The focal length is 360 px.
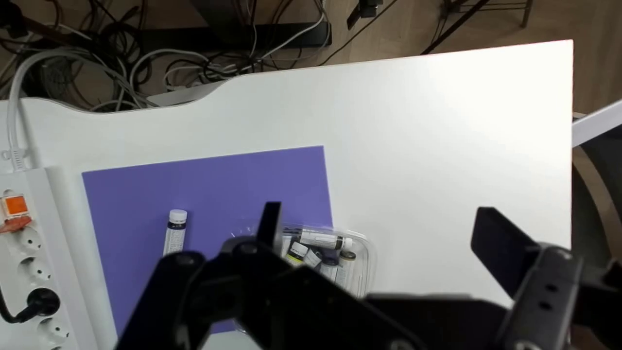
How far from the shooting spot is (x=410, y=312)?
0.298 ft

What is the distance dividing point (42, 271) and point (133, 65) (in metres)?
0.825

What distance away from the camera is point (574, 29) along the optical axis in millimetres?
1313

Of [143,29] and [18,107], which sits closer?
[18,107]

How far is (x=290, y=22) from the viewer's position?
46.71 inches

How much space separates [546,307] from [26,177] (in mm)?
534

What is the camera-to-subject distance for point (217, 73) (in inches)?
44.89

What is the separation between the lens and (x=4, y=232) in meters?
0.432

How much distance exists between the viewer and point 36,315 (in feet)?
1.508

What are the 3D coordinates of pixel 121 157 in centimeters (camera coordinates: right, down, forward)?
(-25.5, -2.5, 47.5)

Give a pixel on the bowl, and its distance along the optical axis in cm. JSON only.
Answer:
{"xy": [368, 254], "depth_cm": 51.9}

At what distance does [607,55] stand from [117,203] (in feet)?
5.531

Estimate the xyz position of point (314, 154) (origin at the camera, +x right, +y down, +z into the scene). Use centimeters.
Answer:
(0.2, -3.1, 49.6)

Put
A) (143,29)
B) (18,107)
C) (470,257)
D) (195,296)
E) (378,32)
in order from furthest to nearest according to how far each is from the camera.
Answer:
(378,32), (143,29), (470,257), (18,107), (195,296)

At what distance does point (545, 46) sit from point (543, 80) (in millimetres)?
47

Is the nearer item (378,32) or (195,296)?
(195,296)

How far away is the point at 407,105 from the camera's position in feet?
1.621

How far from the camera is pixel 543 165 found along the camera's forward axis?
0.527 meters
